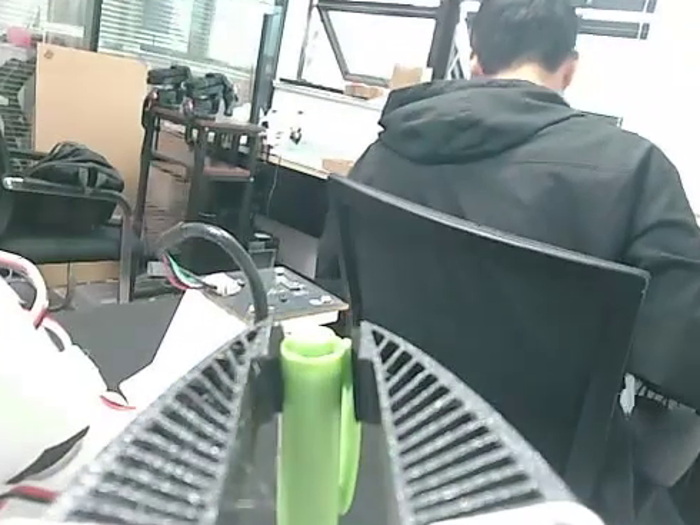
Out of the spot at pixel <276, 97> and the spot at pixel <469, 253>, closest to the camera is the spot at pixel <469, 253>.
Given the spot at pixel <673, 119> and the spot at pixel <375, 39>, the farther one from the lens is the spot at pixel <375, 39>.
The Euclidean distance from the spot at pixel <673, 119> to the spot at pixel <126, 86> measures 1.6 m.
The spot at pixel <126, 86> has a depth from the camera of 1.9 m.
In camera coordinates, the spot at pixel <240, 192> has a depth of 2.1 m.
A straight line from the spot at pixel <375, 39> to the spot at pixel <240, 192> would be 1.0 m long.
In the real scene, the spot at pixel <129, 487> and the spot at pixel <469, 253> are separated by 0.6 m, point to point.
